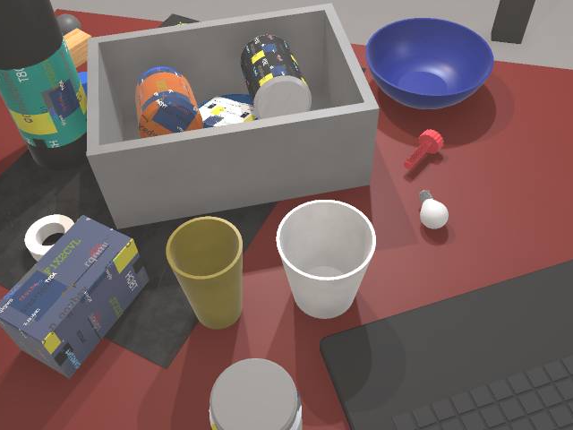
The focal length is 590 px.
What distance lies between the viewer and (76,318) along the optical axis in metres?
0.54

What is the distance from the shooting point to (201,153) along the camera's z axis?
2.018 ft

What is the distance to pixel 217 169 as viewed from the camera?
63.8 cm

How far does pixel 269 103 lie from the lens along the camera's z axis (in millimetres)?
656

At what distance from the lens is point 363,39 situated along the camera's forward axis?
7.601 ft

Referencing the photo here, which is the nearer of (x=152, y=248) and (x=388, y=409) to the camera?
(x=388, y=409)

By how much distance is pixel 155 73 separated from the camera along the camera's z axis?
0.70 meters

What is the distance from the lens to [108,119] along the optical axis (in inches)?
26.79

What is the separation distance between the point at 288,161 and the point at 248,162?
0.148 feet

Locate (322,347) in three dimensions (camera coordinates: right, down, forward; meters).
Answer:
(0.035, 0.127, 0.570)

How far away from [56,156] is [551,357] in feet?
1.93

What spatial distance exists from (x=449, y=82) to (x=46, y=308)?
0.59 metres

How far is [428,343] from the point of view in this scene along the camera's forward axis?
0.57 meters

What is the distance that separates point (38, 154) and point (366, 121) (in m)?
0.40

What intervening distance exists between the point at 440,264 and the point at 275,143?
21.9 centimetres

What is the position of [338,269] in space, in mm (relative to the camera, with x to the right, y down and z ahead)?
(56, 58, 632)

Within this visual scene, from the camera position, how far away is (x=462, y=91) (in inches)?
28.50

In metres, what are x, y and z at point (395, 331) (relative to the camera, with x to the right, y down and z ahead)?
(0.106, 0.113, 0.578)

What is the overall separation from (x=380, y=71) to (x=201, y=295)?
1.442 ft
